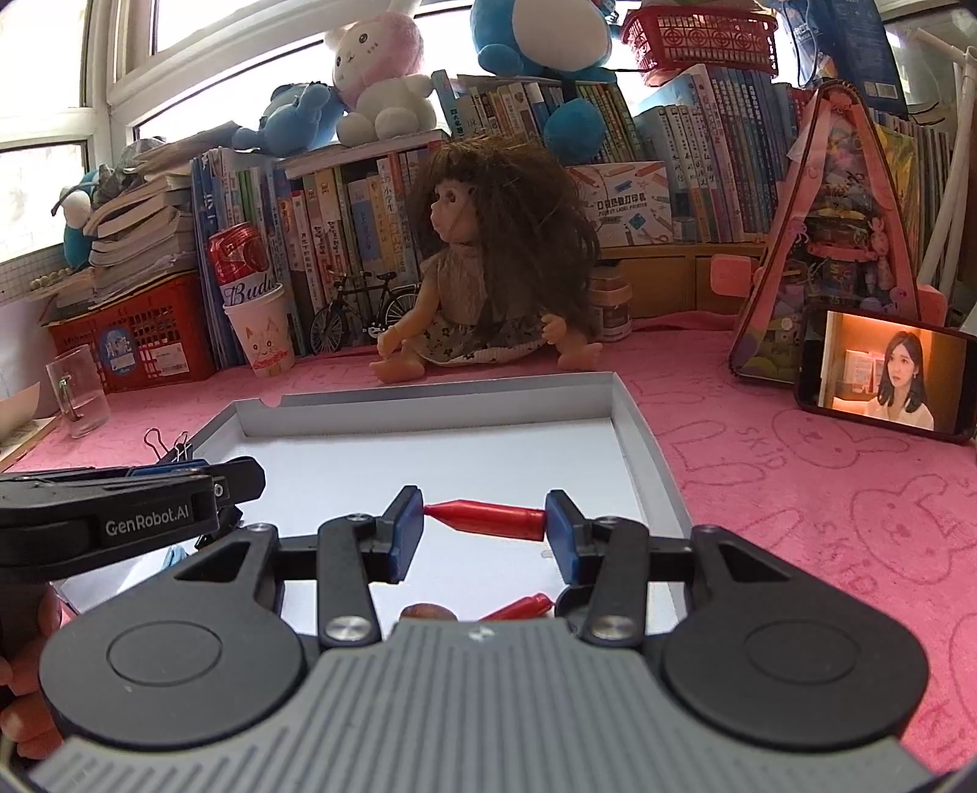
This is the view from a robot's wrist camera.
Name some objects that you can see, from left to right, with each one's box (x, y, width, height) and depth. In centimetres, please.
1. red plastic basket: [48, 273, 167, 120], 52.0 cm
2. white tray: [63, 373, 628, 261], 30.1 cm
3. book: [82, 174, 109, 63], 44.5 cm
4. book: [89, 207, 107, 59], 46.5 cm
5. book: [90, 219, 107, 49], 47.8 cm
6. book: [92, 207, 116, 46], 45.8 cm
7. book: [96, 189, 95, 49], 44.2 cm
8. red beverage can: [208, 223, 69, 83], 43.6 cm
9. paper cup: [224, 284, 71, 93], 47.0 cm
10. book: [280, 129, 168, 50], 47.9 cm
11. black toy bicycle: [310, 271, 109, 83], 53.8 cm
12. pink white plush toy: [333, 11, 103, 135], 48.0 cm
13. long-haired doll: [371, 137, 230, 245], 37.5 cm
14. red plastic basket: [622, 5, 155, 82], 40.8 cm

